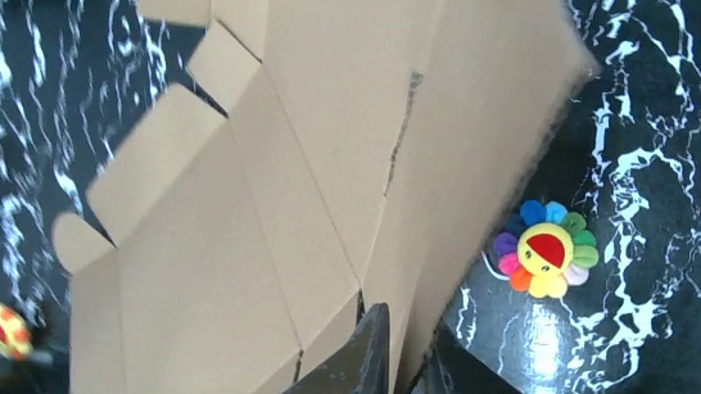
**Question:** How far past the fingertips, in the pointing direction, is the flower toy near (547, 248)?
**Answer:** About 6.0 in along the axis.

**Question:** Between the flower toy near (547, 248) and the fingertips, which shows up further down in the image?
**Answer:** In the image, the fingertips appear further down.

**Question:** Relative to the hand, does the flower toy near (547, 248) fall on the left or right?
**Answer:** For the flower toy near (547, 248), it's right.

